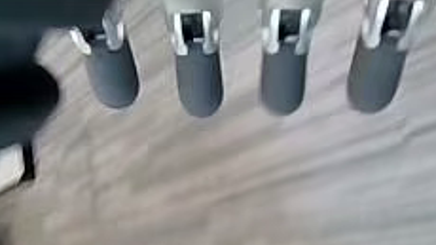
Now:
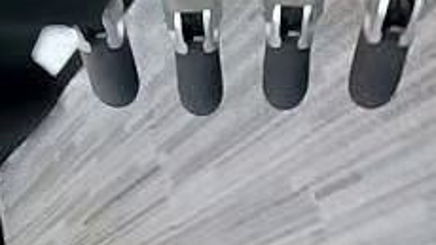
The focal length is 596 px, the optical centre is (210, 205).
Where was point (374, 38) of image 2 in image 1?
on the gripper
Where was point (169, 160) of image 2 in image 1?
out of view
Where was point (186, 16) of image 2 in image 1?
on the gripper
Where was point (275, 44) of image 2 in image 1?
on the gripper
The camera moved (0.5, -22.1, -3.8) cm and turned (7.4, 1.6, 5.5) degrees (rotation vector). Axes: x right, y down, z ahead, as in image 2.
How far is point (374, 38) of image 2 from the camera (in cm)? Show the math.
Same point in image 1: it moves with the camera, so can't triangulate
Estimated depth ≈ 14.0 cm
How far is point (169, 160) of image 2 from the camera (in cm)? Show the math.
Same point in image 1: out of view, so can't triangulate
Estimated depth ≈ 101.8 cm
